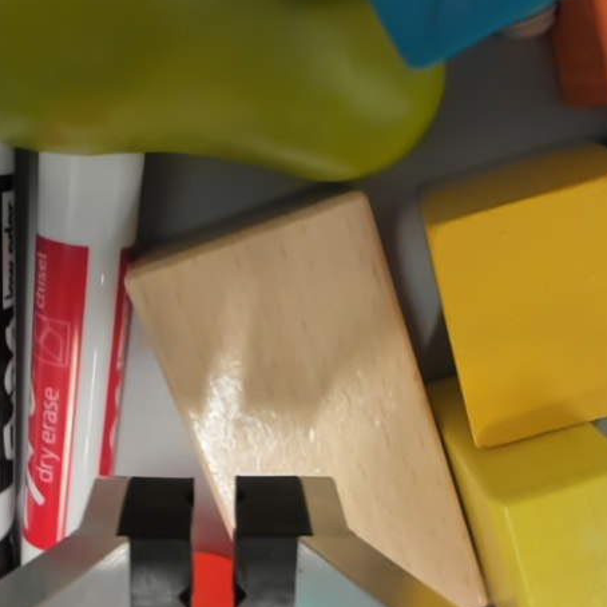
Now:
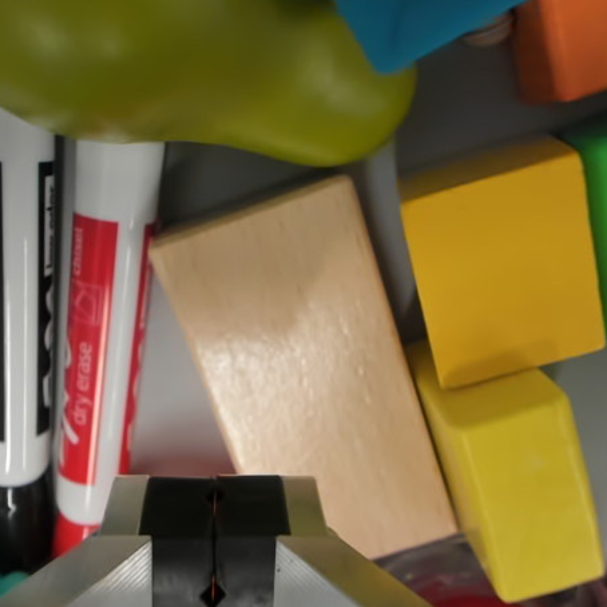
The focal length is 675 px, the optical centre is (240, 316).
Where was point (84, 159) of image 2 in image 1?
[48, 174]
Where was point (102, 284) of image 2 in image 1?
[70, 319]
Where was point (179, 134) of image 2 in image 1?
[161, 143]
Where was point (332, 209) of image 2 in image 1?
[343, 231]
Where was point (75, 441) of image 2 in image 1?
[41, 502]
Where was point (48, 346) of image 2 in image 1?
[10, 389]
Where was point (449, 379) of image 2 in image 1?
[486, 436]
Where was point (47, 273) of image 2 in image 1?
[6, 305]
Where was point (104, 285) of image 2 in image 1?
[73, 320]
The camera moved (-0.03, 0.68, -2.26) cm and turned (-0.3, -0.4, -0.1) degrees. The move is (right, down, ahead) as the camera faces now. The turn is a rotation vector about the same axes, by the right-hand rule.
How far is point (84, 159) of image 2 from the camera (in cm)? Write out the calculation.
Same point in image 1: (48, 174)
Lens distortion: small
With the camera's turn undone = (48, 174) rotated by (0.3, 0.4, 0.1) degrees = (53, 170)
Disparity in x = 53 − 84 = -31 px
Pixels from centre = 53 − 240 = -187 px
Depth = (focal length × move right − pixels from centre × move ahead) ÷ disparity = (675 × (-0.03) − (-187) × (-2.26)) ÷ (-31) = (-20.25 − 422.62) ÷ (-31) = -442.87 ÷ (-31) = 14.3 cm
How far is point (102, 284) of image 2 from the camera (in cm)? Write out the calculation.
Same point in image 1: (70, 319)
Lens distortion: small
With the camera's turn undone = (70, 319) rotated by (0.3, 0.4, 0.1) degrees = (75, 315)
Disparity in y = 315 − 284 = 31 px
Pixels from centre = 315 − 316 = -1 px
Depth = (focal length × move down − pixels from centre × move ahead) ÷ disparity = (675 × 0.68 − (-1) × (-2.26)) ÷ 31 = (459 − 2.26) ÷ 31 = 456.74 ÷ 31 = 14.7 cm
